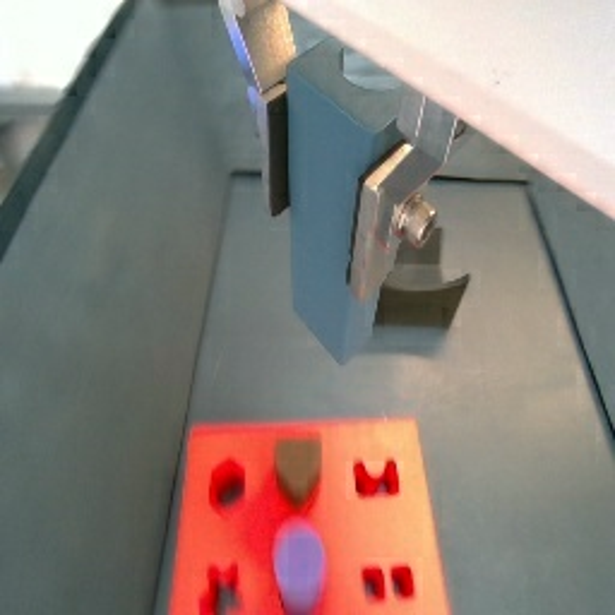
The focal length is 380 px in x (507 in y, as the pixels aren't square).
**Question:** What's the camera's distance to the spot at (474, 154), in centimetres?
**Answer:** 62.1 cm

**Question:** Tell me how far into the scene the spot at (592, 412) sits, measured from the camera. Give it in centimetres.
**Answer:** 44.2 cm

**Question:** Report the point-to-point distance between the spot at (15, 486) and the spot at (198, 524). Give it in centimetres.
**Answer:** 14.6 cm

